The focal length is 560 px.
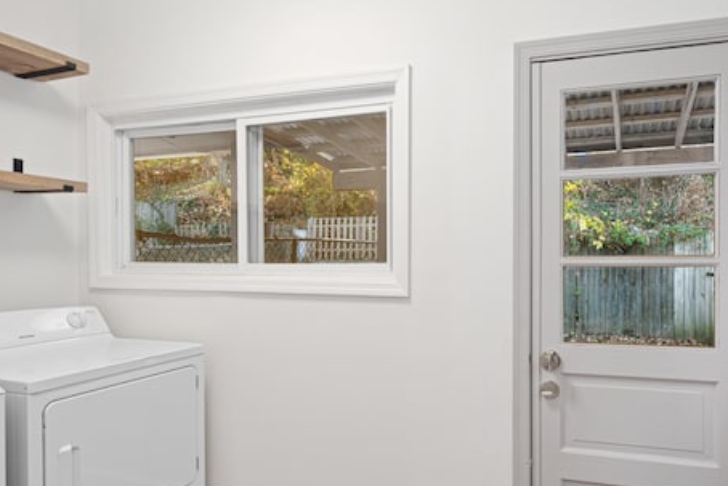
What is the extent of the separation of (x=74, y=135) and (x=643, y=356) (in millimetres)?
2840

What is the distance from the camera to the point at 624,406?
1.94 metres

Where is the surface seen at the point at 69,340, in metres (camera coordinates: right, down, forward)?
(-1.30, 0.44, 2.64)

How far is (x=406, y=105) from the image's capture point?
2.29m

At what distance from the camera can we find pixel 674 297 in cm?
191

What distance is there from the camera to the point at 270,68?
2602 millimetres

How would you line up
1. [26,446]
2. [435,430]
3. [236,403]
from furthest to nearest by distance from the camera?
1. [236,403]
2. [435,430]
3. [26,446]

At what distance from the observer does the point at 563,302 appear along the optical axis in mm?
2060

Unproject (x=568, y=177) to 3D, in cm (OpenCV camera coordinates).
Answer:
(76, -24, 206)

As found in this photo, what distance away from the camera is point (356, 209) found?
2518 millimetres

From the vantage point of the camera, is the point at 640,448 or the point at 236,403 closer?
the point at 640,448

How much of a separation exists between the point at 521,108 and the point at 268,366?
1.53m

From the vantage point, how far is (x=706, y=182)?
1.88 meters

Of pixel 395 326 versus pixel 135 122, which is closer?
pixel 395 326

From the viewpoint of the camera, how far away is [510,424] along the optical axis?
2.07 meters

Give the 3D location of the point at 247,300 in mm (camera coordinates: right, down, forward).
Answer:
(-518, 265, 2602)

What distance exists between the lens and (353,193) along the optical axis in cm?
252

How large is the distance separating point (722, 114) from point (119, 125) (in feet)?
8.84

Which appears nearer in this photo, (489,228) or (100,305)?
(489,228)

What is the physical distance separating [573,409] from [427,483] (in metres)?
0.66

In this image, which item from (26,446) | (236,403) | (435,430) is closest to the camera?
(26,446)

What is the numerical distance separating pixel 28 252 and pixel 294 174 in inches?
50.9

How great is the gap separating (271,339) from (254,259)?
0.41 m
